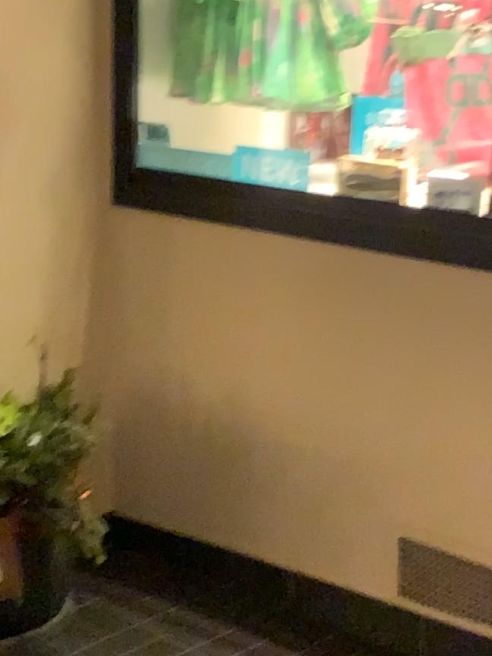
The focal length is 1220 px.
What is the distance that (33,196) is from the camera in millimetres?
3191

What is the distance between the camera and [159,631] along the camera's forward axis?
2.96 m

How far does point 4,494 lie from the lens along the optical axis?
9.25ft

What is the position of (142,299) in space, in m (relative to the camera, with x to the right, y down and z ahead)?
(-0.27, -0.07, 3.18)

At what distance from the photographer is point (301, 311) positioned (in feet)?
9.22

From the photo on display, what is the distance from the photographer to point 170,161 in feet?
10.7

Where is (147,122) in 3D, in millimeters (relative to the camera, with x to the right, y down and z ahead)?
(-266, -558, 3315)

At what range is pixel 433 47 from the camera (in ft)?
10.1

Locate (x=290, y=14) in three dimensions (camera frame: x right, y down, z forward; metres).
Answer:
(0.11, -0.77, 2.99)

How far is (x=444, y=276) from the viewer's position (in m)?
2.52

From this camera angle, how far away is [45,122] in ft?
10.4

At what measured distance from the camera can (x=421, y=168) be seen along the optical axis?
309 centimetres
